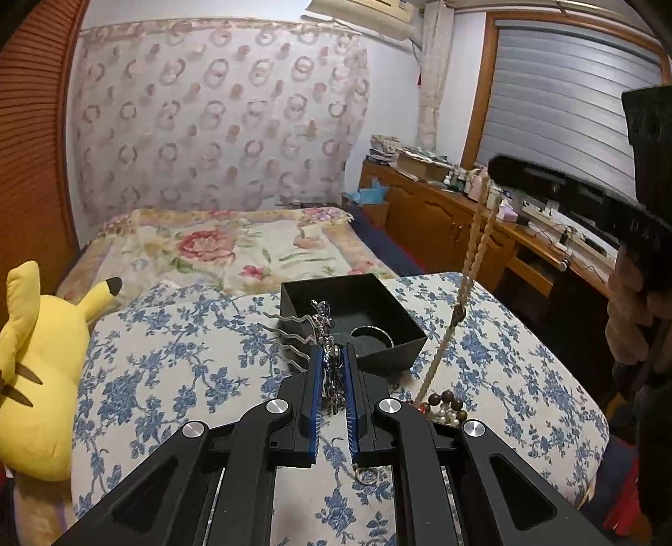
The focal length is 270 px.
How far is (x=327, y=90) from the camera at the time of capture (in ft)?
5.861

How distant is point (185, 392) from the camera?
0.227 meters

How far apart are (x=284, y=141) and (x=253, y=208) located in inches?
23.12

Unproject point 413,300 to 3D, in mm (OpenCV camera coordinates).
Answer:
(128, 45, 435)

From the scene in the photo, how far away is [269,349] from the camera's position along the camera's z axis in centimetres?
30.1

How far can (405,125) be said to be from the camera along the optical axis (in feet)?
7.204

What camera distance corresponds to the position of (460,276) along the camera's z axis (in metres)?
0.544

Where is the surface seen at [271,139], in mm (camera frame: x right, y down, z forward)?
(-486, -1018, 1851)

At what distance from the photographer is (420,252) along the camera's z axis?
71.32 inches

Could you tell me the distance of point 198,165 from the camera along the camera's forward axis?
1704mm

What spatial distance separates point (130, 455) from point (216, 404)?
0.355 feet

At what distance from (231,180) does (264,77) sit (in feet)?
2.748

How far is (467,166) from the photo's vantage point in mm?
1818

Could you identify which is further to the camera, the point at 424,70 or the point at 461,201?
the point at 424,70

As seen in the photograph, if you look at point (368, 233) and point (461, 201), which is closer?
point (368, 233)

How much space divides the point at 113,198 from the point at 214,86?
3.597ft

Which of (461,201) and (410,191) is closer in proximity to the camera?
(461,201)

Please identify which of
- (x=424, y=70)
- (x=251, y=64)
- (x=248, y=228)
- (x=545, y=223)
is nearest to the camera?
(x=248, y=228)

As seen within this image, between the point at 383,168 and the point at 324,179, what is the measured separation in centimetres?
50.0

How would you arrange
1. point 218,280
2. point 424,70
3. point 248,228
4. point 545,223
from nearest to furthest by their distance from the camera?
1. point 218,280
2. point 248,228
3. point 545,223
4. point 424,70

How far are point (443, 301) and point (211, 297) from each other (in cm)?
54.5

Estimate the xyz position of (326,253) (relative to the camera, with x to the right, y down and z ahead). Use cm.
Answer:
(-4.1, -8.1, 112.8)

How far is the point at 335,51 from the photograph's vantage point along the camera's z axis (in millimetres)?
1616
